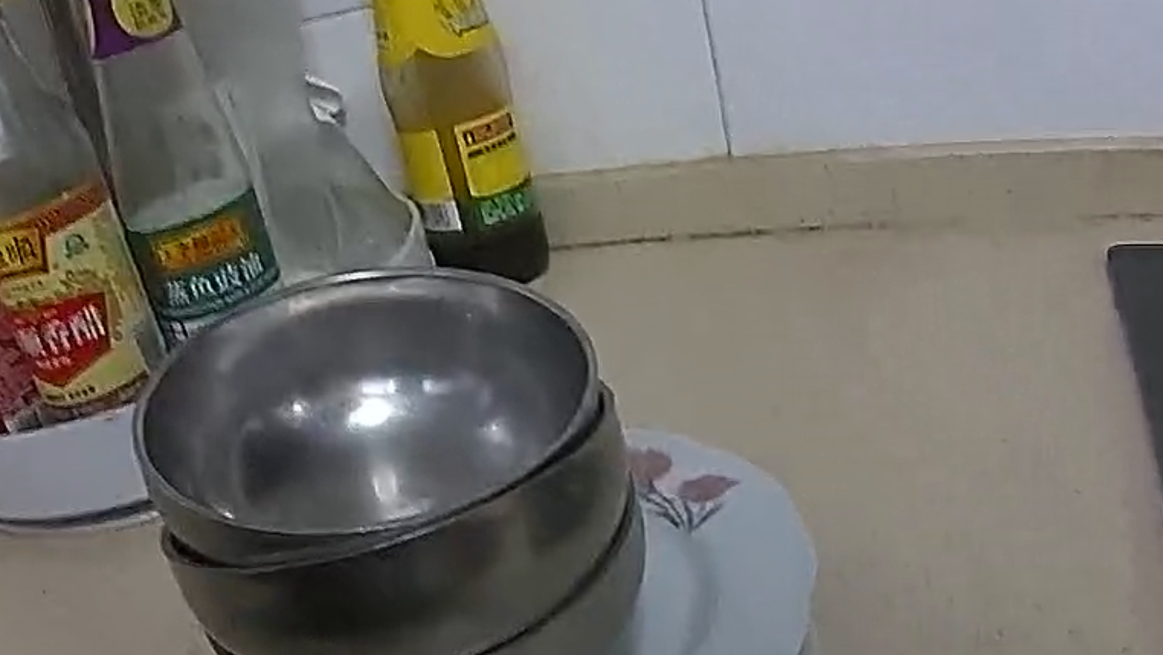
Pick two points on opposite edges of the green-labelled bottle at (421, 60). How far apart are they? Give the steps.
Physical span ≈ 6.6 cm
Edge pixels: (379, 71), (500, 42)
Span in the image = √((500 - 379)² + (71 - 42)²) = 124 px
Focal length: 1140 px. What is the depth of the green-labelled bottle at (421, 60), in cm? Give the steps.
Depth = focal length · physical span / span in the image = 1140 · 6.6 / 124 = 60.7 cm
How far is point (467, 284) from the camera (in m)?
0.303
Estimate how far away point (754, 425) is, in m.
0.462
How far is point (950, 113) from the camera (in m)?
0.588
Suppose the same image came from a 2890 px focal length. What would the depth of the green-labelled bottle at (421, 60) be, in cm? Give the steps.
Depth = focal length · physical span / span in the image = 2890 · 6.6 / 124 = 153.8 cm
